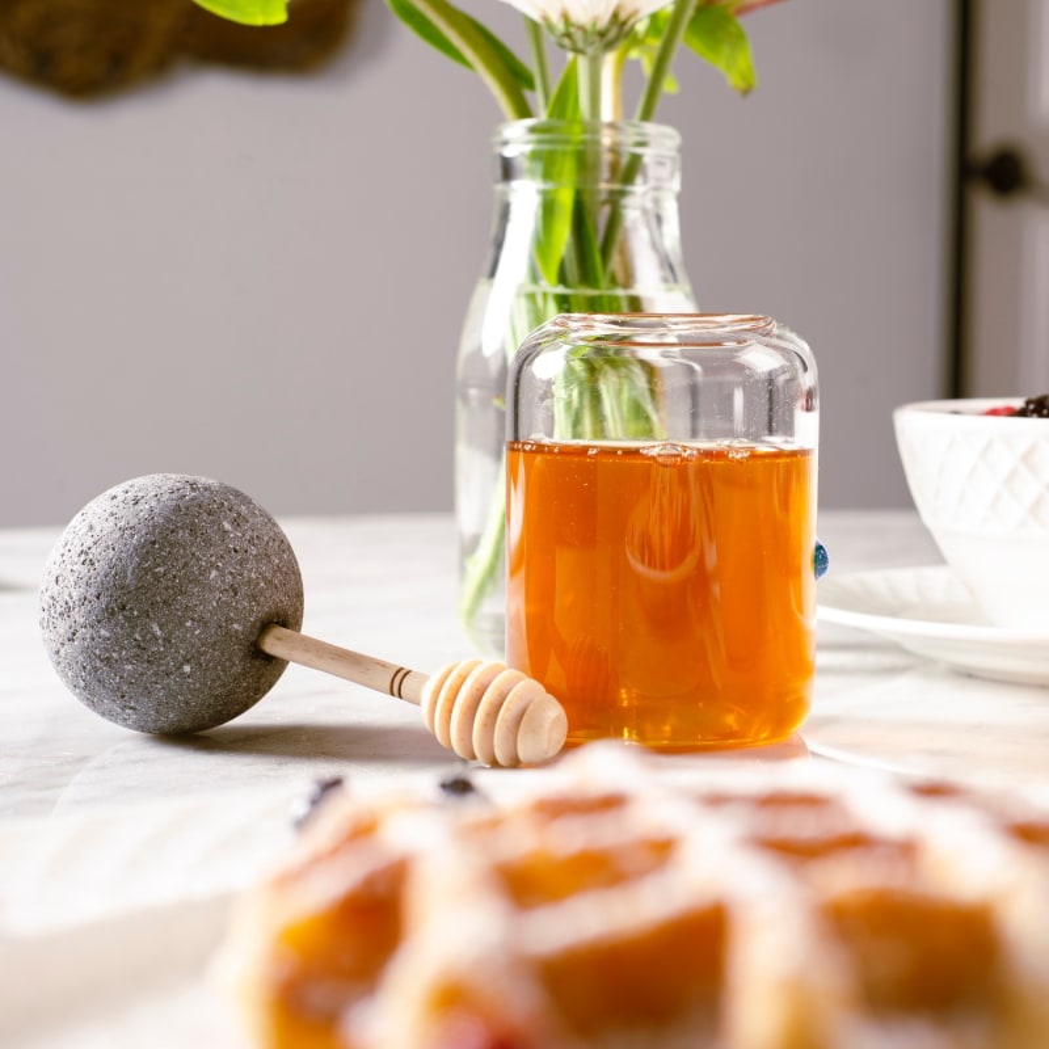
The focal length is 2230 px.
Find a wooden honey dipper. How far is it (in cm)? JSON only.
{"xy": [234, 627], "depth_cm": 59.6}
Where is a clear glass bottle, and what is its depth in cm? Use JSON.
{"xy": [542, 274], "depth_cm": 70.1}
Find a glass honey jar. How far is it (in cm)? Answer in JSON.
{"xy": [664, 526], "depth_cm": 58.5}
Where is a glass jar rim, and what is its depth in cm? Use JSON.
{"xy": [662, 327], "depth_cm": 60.4}
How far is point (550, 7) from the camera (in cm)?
65.4
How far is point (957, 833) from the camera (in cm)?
41.2
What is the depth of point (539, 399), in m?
0.625
